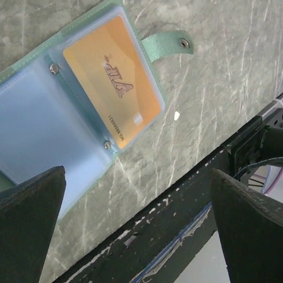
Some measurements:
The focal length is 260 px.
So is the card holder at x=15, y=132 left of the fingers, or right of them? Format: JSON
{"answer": "left"}

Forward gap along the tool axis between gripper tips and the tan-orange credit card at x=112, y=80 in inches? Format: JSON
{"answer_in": 2.9}

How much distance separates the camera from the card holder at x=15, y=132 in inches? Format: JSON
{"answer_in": 6.0}

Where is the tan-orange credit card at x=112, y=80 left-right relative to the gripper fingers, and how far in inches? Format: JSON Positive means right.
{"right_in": -0.8}

